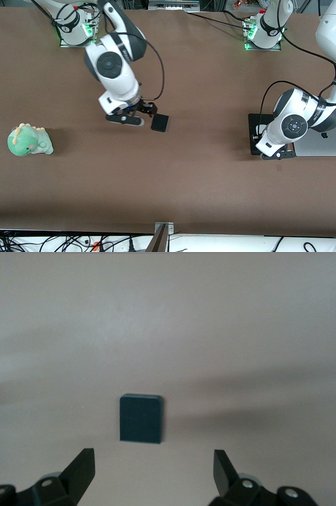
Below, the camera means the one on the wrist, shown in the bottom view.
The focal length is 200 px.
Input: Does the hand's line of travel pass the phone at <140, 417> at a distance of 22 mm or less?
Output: no
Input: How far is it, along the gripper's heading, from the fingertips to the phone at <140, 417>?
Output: about 7 in
